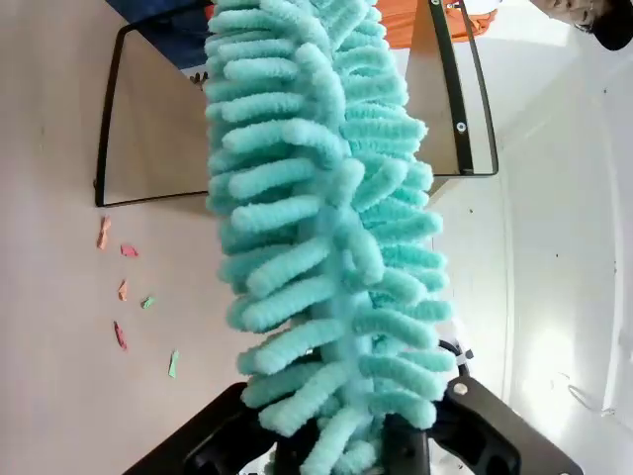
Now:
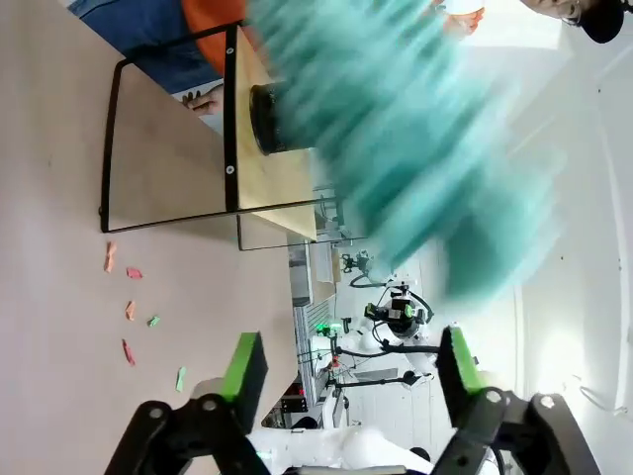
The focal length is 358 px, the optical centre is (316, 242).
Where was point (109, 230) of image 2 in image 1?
[104, 204]
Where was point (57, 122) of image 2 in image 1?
[55, 87]
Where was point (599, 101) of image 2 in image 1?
[604, 102]
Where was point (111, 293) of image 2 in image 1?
[104, 272]
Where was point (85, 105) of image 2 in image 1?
[85, 71]
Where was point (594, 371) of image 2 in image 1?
[583, 371]
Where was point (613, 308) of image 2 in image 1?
[606, 309]
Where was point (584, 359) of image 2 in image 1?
[573, 359]
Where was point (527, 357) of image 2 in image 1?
[516, 353]
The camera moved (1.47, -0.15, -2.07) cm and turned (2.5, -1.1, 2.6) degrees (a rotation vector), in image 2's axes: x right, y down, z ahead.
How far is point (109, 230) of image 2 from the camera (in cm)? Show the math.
Match in image 1: (104, 204)
Lens distortion: too large to triangulate
Depth ≈ 33.6 cm
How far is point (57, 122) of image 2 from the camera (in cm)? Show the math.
Match in image 1: (55, 87)
Lens distortion: too large to triangulate
Depth ≈ 26.3 cm
